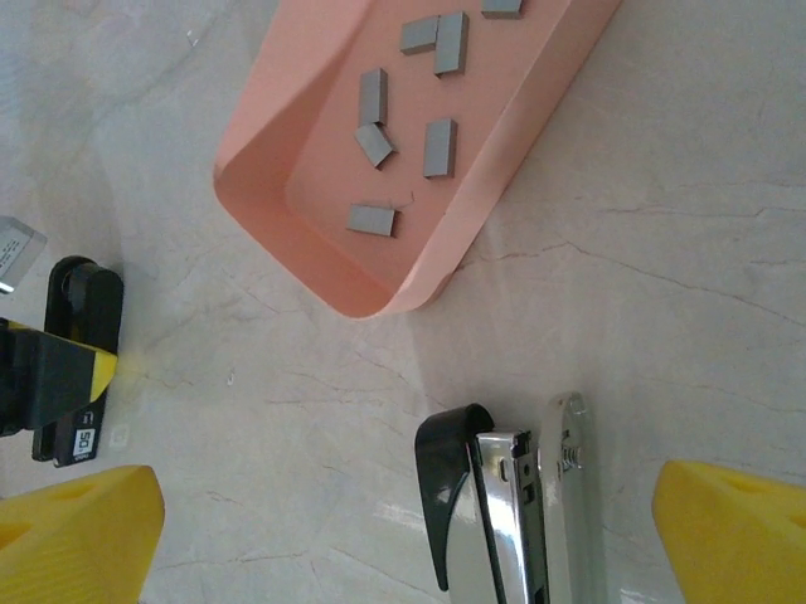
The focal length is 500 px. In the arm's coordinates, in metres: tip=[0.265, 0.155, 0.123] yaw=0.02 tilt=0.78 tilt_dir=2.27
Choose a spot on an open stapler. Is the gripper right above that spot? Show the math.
Open stapler: pixel (515, 503)
Spot straight below the gripper: (532, 436)
Error right in the image ≈ -0.011 m
Error up in the image ≈ -0.026 m
Image right, in the arm's axes = (cos(yaw), sin(yaw)) = (cos(0.02), sin(0.02)) = (1.000, 0.020)
Image up, in the arm's axes = (-sin(yaw), cos(yaw)) = (-0.020, 1.000)
Move = error right × image right + error up × image up = -0.011 × (1.000, 0.020) + (-0.026) × (-0.020, 1.000) = (-0.010, -0.026) m
Goal = tip + move = (0.265, 0.155) + (-0.010, -0.026) = (0.255, 0.129) m
Length of the move = √((-0.010)² + (-0.026)²) = 0.028 m
Lined up (within 0.02 m)? 0.028 ≥ 0.02, so no
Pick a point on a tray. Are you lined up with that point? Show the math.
Tray: pixel (271, 139)
Spot straight below the gripper: (532, 436)
Error right in the image ≈ -0.133 m
Error up in the image ≈ 0.139 m
Image right, in the arm's axes = (cos(yaw), sin(yaw)) = (cos(0.02), sin(0.02)) = (1.000, 0.020)
Image up, in the arm's axes = (-sin(yaw), cos(yaw)) = (-0.020, 1.000)
Move = error right × image right + error up × image up = -0.133 × (1.000, 0.020) + 0.139 × (-0.020, 1.000) = (-0.136, 0.136) m
Goal = tip + move = (0.265, 0.155) + (-0.136, 0.136) = (0.129, 0.291) m
Length of the move = √((-0.136)² + 0.136²) = 0.192 m
Lined up (within 0.02 m)? 0.192 ≥ 0.02, so no
